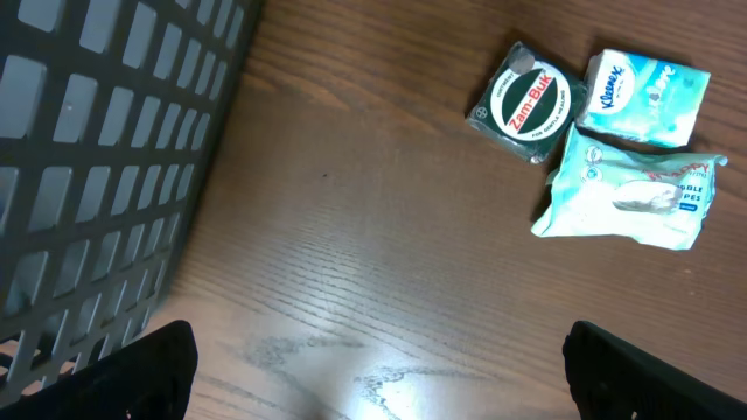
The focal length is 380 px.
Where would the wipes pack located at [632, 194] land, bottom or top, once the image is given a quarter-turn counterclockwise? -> top
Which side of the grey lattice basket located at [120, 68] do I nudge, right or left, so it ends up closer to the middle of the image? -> left
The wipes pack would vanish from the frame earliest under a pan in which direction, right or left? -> left
